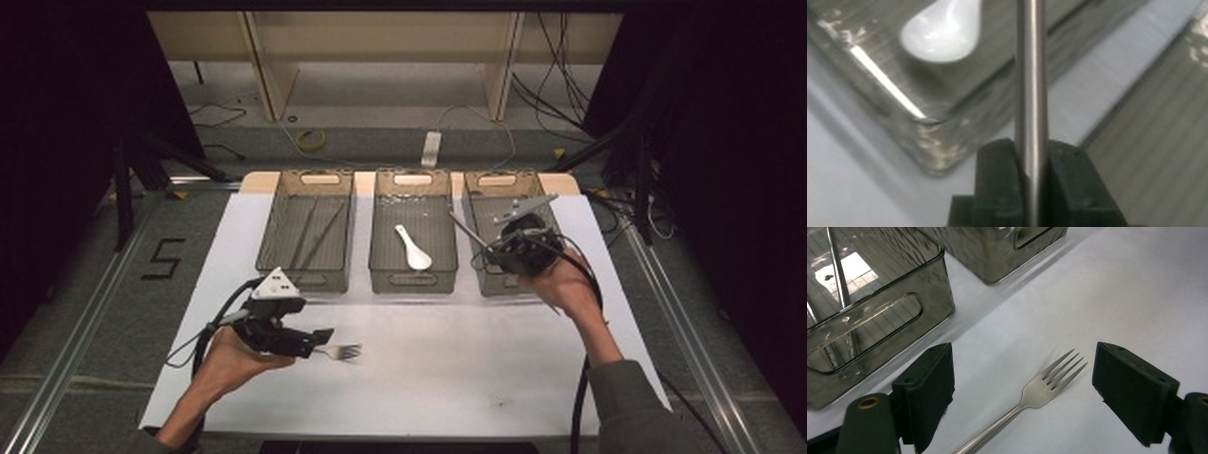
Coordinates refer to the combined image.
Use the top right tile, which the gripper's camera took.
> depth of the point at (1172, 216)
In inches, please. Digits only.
9.3
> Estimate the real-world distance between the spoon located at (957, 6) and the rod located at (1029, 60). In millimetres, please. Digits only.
184
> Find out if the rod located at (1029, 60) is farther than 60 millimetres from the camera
Yes
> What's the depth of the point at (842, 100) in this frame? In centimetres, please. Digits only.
24.4
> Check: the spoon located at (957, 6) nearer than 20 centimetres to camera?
No
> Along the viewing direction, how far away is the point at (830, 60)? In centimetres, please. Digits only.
22.2
